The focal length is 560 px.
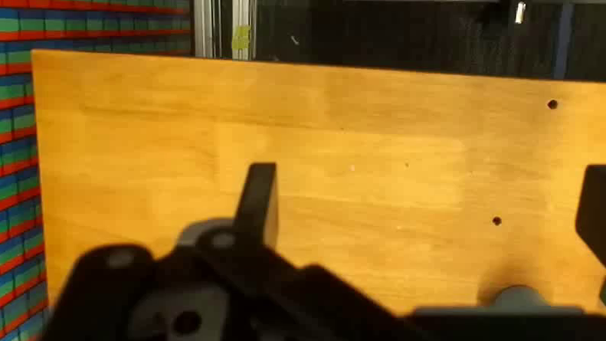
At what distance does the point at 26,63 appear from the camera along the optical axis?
2.312ft

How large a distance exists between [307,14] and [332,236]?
82.1 centimetres

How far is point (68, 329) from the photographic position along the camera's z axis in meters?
0.091

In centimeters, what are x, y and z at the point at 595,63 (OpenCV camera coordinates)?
(65.3, -23.9, 121.2)

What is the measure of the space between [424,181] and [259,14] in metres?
0.876

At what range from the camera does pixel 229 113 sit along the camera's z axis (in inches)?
24.12

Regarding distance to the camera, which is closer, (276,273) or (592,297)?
(276,273)

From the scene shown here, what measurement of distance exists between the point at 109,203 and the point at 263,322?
2.017ft

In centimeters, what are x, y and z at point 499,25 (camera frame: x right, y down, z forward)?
(19.1, -14.1, 53.3)

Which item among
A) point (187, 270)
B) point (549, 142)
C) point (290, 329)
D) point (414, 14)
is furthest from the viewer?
point (414, 14)

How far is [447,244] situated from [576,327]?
0.529 m

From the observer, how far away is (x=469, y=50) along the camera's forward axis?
4.148ft

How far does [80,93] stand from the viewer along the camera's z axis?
64.1 centimetres

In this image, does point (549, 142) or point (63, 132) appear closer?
point (549, 142)

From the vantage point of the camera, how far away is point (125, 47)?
921mm

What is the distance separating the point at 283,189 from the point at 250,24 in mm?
793

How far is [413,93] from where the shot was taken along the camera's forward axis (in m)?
0.569

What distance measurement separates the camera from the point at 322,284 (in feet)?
0.307

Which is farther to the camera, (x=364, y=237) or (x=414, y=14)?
(x=414, y=14)

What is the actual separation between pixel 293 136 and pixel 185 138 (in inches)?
4.85

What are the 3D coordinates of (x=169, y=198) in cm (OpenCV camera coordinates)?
(-15.2, 3.2, 65.4)

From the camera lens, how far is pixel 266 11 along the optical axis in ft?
4.388

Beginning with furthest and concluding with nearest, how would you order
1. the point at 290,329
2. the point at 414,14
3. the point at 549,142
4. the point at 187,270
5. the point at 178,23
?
1. the point at 414,14
2. the point at 178,23
3. the point at 549,142
4. the point at 187,270
5. the point at 290,329
